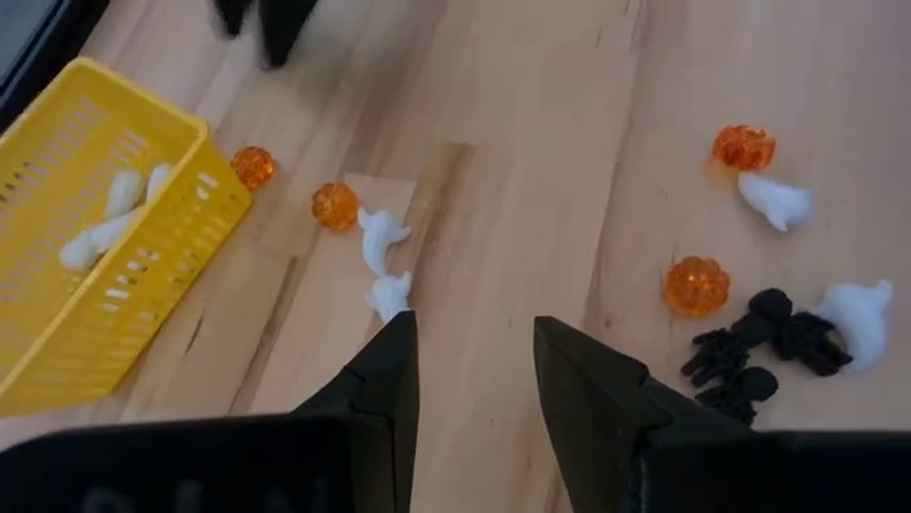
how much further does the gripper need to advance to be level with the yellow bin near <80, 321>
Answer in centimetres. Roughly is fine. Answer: about 7cm
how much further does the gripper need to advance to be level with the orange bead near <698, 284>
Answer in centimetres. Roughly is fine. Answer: about 7cm
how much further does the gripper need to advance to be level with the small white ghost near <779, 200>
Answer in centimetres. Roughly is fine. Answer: about 8cm
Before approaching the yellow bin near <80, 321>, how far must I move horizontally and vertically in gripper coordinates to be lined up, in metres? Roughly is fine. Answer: left: 0.17m / down: 0.03m
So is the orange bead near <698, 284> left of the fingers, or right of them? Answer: right
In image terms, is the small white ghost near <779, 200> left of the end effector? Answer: no
